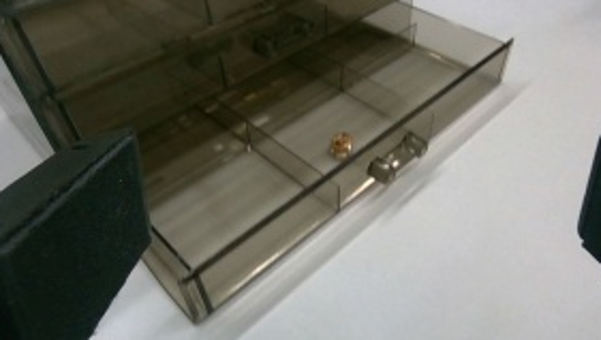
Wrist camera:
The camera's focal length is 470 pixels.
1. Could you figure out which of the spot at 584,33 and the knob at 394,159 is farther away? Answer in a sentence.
Of the spot at 584,33 and the knob at 394,159, the one farther from the camera is the spot at 584,33.
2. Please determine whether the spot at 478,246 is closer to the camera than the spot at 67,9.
no
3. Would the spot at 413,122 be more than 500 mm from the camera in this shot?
no
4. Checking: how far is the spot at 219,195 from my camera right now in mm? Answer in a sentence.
The distance from the camera to the spot at 219,195 is 232 mm.
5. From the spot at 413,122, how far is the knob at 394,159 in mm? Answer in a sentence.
The spot at 413,122 and the knob at 394,159 sit about 22 mm from each other.
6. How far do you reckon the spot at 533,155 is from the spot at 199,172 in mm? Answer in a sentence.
As the crow flies, the spot at 533,155 to the spot at 199,172 is 176 mm.
